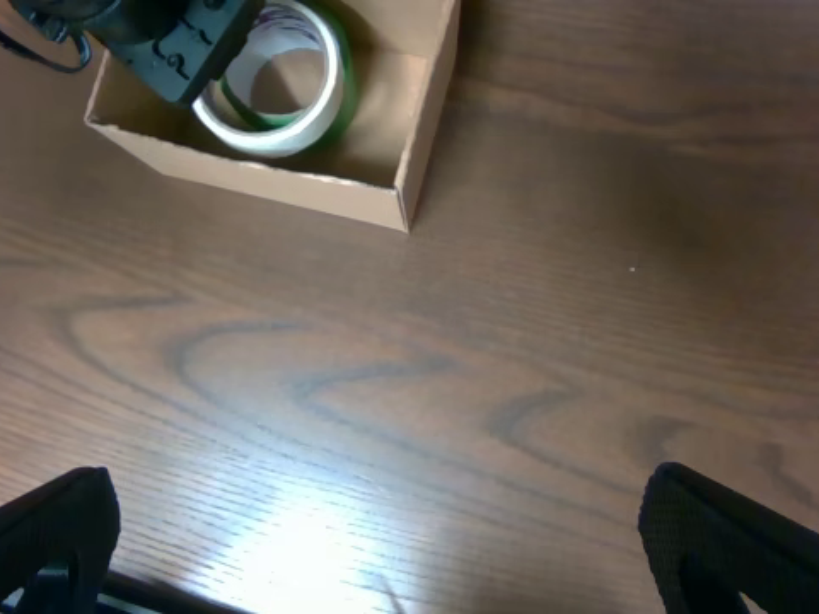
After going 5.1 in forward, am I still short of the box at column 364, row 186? Yes.
